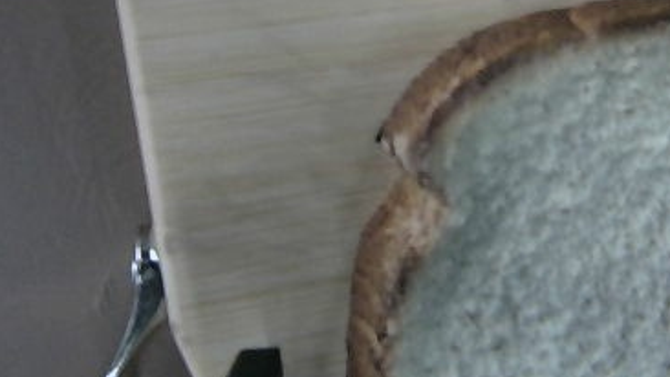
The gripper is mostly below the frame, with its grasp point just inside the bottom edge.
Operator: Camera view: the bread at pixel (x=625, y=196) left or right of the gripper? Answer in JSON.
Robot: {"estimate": "right"}
